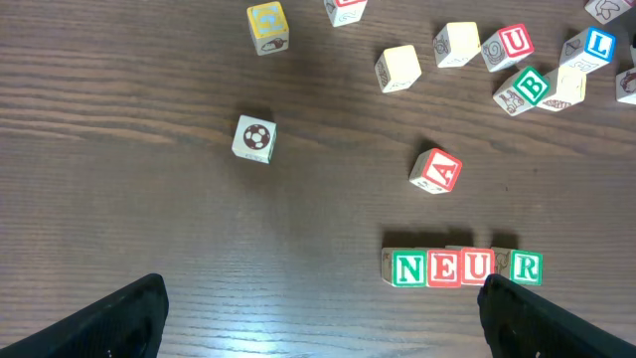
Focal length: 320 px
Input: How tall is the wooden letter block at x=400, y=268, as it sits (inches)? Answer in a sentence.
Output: It's 1.2 inches tall.
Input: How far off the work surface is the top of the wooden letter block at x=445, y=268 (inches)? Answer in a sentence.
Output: It reaches 1.2 inches.
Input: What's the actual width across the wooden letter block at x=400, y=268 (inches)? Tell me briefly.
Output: Around 1.4 inches across.
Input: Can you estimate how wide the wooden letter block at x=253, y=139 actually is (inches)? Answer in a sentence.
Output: My estimate is 1.3 inches.
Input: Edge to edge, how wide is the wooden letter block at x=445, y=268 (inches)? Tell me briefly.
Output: roughly 1.2 inches
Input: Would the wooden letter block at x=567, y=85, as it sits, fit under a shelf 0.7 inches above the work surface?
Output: no
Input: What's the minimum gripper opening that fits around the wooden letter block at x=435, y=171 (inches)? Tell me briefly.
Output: Something like 1.4 inches.
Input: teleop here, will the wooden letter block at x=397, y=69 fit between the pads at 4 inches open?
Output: yes
